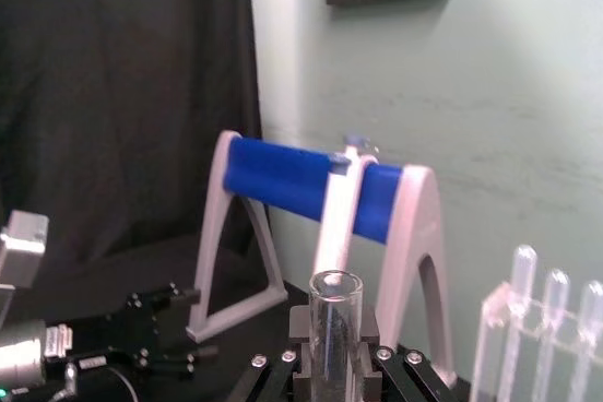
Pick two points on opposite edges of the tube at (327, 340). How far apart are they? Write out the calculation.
Physical size ≈ 1.6 cm
Edges: (309, 340), (359, 340)
Size in the image = 359 − 309 = 50 px
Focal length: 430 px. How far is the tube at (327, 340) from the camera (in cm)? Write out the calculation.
Distance = focal length × physical size ÷ size in the image = 430 × 1.6 ÷ 50 = 13.8 cm
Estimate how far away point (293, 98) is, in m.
1.051
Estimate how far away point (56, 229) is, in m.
0.764
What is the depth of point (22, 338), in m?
0.367
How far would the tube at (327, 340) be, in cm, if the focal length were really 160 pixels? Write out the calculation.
Distance = focal length × physical size ÷ size in the image = 160 × 1.6 ÷ 50 = 5.1 cm
